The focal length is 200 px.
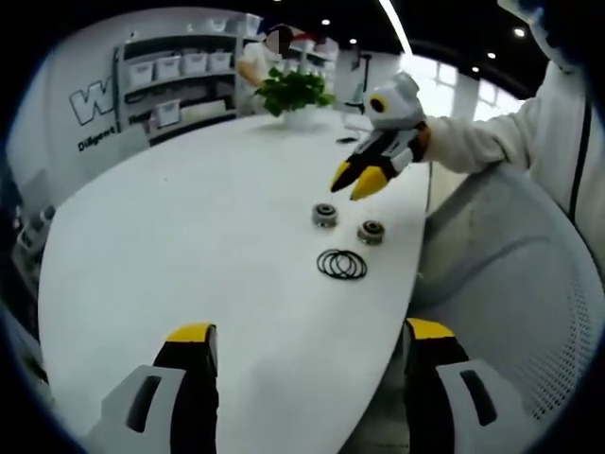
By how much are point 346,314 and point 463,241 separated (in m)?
0.211

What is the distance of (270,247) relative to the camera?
26.9 centimetres

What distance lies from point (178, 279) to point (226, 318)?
0.291 feet

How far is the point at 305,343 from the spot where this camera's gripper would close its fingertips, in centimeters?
7.5

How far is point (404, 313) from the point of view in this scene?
0.199 meters

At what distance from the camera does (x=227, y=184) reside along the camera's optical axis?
1.314ft

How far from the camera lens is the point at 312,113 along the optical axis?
83.0cm

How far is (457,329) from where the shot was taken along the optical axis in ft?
0.497

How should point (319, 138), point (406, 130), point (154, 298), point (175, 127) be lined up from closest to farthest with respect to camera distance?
1. point (154, 298)
2. point (406, 130)
3. point (319, 138)
4. point (175, 127)

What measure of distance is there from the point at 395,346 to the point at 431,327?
117mm

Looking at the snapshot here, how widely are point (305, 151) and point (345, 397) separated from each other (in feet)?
1.963

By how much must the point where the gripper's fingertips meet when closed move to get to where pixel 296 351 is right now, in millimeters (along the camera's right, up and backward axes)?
(-14, -54, -50)

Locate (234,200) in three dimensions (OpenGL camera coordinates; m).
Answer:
(-0.135, 0.059, -0.355)

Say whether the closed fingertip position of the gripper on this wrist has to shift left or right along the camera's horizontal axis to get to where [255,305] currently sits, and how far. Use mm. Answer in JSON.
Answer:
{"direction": "left", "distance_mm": 59}

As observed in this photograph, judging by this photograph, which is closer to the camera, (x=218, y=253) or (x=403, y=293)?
(x=403, y=293)

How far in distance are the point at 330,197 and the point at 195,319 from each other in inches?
11.99

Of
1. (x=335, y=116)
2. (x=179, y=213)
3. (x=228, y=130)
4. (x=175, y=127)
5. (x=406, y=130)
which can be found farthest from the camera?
(x=175, y=127)

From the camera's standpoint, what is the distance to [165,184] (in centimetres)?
40.3

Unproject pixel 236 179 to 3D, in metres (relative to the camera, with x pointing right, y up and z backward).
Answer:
(-0.157, 0.118, -0.420)

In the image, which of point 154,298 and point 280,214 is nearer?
point 154,298

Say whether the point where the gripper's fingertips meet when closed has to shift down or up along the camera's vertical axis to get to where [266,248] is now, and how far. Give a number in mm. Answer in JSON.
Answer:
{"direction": "up", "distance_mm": 36}

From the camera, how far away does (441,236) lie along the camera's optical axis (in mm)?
306

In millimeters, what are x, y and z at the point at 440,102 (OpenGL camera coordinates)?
(3162, 3049, -3213)

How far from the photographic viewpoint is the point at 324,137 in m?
0.747

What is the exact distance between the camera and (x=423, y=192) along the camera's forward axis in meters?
0.437

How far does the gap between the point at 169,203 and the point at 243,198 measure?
163 mm

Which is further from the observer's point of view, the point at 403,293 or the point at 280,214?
the point at 280,214
